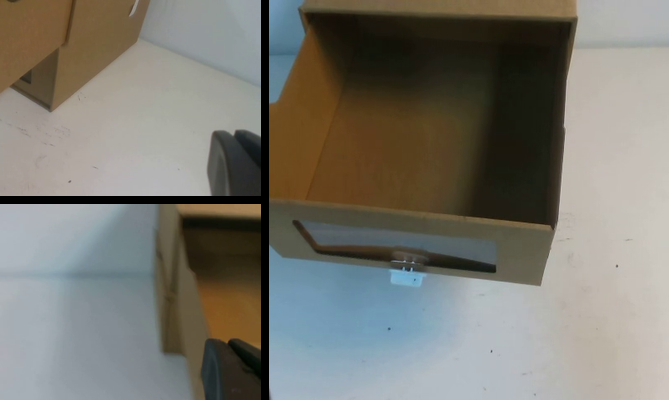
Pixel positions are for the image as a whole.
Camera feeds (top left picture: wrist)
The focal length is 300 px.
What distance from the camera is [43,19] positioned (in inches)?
13.94

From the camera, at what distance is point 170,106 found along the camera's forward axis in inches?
24.52

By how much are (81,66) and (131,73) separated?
0.163 metres

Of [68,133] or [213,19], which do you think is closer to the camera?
[68,133]

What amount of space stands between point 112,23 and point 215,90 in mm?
301

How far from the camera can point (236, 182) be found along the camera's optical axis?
0.229ft

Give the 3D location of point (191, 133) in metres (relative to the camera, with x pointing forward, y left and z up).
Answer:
(0.578, -0.117, -0.067)

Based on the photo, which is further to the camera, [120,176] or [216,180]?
[120,176]

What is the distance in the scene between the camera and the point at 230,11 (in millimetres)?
682

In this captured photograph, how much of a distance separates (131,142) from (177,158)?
0.279ft

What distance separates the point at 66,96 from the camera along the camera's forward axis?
1.808 feet

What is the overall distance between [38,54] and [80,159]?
179 mm

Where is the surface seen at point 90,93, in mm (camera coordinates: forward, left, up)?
(590, 80, 9)

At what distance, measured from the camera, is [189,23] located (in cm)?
72.9

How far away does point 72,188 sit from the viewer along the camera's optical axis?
427mm

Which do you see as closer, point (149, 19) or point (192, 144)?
point (192, 144)

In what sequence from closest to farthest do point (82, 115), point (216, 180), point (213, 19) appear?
1. point (216, 180)
2. point (82, 115)
3. point (213, 19)

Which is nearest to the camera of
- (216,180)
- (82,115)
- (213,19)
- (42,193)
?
(216,180)

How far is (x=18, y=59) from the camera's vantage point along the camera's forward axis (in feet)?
1.154

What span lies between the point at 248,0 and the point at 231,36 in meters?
0.090

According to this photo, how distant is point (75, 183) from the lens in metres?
0.435

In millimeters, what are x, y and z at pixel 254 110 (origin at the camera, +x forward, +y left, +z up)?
(687, -278, -28)

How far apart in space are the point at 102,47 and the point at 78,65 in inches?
3.15
